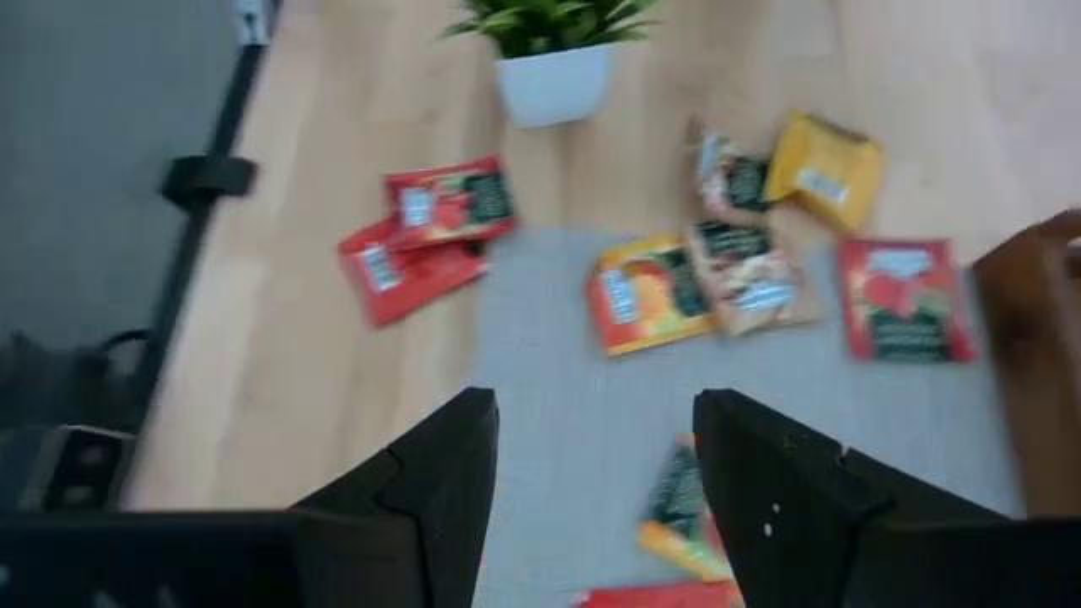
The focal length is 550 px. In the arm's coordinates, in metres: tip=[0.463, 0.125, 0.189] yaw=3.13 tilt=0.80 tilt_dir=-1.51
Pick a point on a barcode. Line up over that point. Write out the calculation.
Barcode: at (377, 264)
Going straight down, the gripper lands at: (589, 503)
Error right in the image ≈ -0.122 m
Error up in the image ≈ 0.134 m
Image right, in the arm's axes = (cos(yaw), sin(yaw)) = (cos(3.13), sin(3.13)) = (-1.000, 0.012)
Image up, in the arm's axes = (-sin(yaw), cos(yaw)) = (-0.012, -1.000)
Move = error right × image right + error up × image up = -0.122 × (-1.000, 0.012) + 0.134 × (-0.012, -1.000) = (0.120, -0.135) m
Goal = tip + move = (0.463, 0.125) + (0.120, -0.135) = (0.583, -0.010) m
Distance to move = √(0.120² + (-0.135)²) = 0.181 m
Lined up before the move (within 0.02 m)? 0.181 ≥ 0.02, so no
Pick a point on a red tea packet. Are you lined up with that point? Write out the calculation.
Red tea packet: at (451, 200)
Going straight down, the gripper lands at: (589, 503)
Error right in the image ≈ -0.079 m
Error up in the image ≈ 0.174 m
Image right, in the arm's axes = (cos(yaw), sin(yaw)) = (cos(3.13), sin(3.13)) = (-1.000, 0.012)
Image up, in the arm's axes = (-sin(yaw), cos(yaw)) = (-0.012, -1.000)
Move = error right × image right + error up × image up = -0.079 × (-1.000, 0.012) + 0.174 × (-0.012, -1.000) = (0.077, -0.175) m
Goal = tip + move = (0.463, 0.125) + (0.077, -0.175) = (0.540, -0.050) m
Distance to move = √(0.077² + (-0.175)²) = 0.191 m
Lined up (within 0.02 m)? 0.191 ≥ 0.02, so no
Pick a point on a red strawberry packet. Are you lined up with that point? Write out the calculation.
Red strawberry packet: at (902, 303)
Going straight down, the gripper lands at: (589, 503)
Error right in the image ≈ 0.180 m
Error up in the image ≈ 0.105 m
Image right, in the arm's axes = (cos(yaw), sin(yaw)) = (cos(3.13), sin(3.13)) = (-1.000, 0.012)
Image up, in the arm's axes = (-sin(yaw), cos(yaw)) = (-0.012, -1.000)
Move = error right × image right + error up × image up = 0.180 × (-1.000, 0.012) + 0.105 × (-0.012, -1.000) = (-0.181, -0.103) m
Goal = tip + move = (0.463, 0.125) + (-0.181, -0.103) = (0.282, 0.022) m
Distance to move = √((-0.181)² + (-0.103)²) = 0.208 m
Lined up (within 0.02 m)? 0.208 ≥ 0.02, so no
